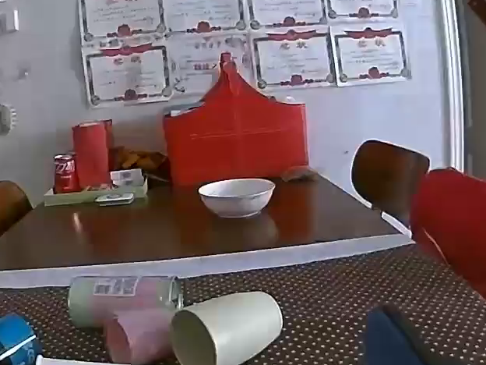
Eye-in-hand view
From the camera's view, the space between the pink cup at (139, 334) and the white paper cup at (217, 334) lies on which side of the white paper cup at (217, 334), right or left? Left.
With x counting up from the image's left edge, would assigning the white paper cup at (217, 334)'s x to the pink cup at (139, 334) by mistake give an x that is too large or too small? Too large.
